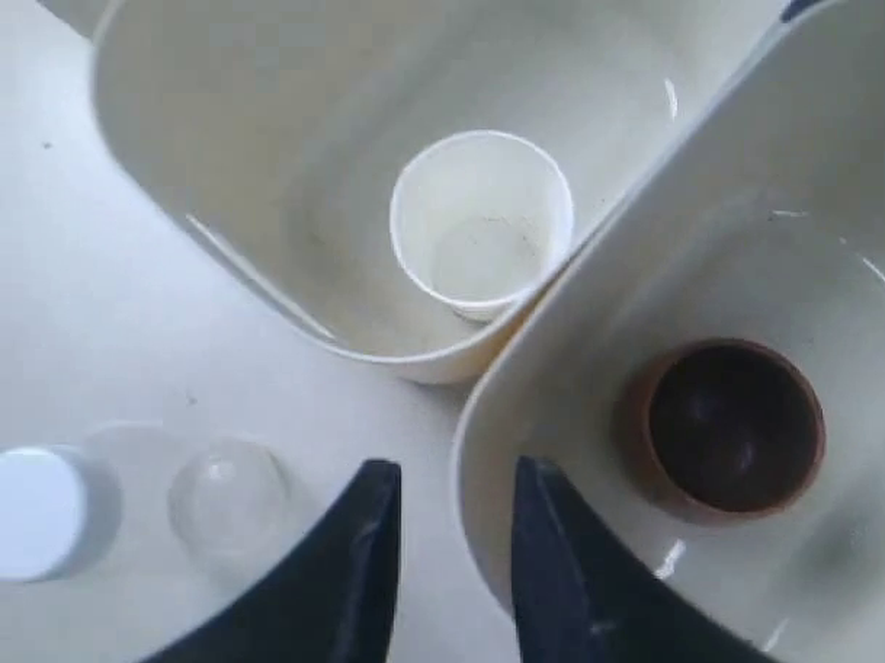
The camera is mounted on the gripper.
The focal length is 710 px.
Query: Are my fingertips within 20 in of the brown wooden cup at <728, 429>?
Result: Yep.
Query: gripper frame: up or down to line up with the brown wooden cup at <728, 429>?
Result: Down.
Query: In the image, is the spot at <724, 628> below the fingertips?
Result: Yep.
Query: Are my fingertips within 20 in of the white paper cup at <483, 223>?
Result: Yep.
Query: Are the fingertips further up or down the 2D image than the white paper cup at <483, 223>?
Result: Down.
